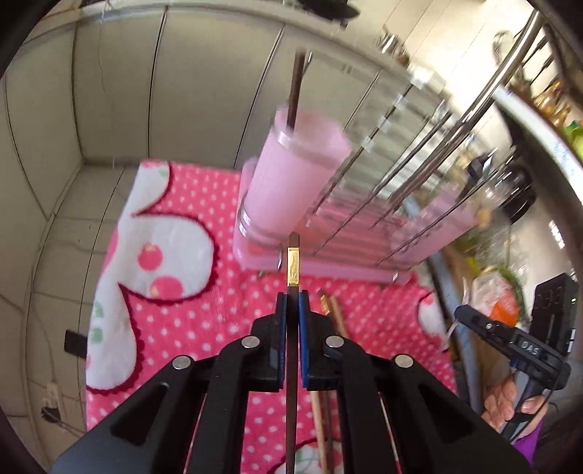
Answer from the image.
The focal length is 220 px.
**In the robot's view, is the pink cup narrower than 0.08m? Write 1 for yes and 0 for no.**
1

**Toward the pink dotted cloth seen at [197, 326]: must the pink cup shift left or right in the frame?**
left

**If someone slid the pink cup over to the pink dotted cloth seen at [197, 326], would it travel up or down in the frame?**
down

